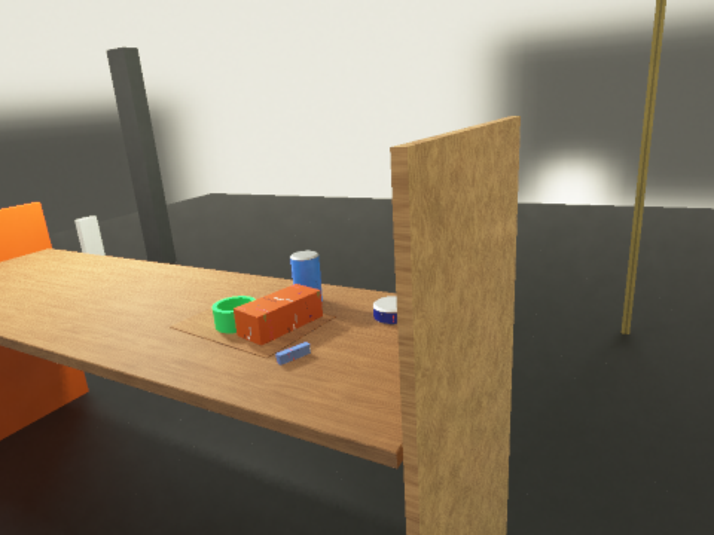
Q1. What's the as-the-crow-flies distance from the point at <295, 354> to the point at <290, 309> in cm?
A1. 13 centimeters

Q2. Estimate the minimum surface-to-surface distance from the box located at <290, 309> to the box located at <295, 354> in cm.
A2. 8 centimeters

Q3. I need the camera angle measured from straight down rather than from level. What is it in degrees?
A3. 72 deg

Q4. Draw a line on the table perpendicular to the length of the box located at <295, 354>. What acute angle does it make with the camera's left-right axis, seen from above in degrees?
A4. 52 deg

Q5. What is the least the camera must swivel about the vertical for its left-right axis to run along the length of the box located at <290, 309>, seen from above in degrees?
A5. 49 deg

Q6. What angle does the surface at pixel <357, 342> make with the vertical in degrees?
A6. 90 deg

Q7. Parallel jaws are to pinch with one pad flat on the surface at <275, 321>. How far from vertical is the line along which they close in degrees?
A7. 90 deg

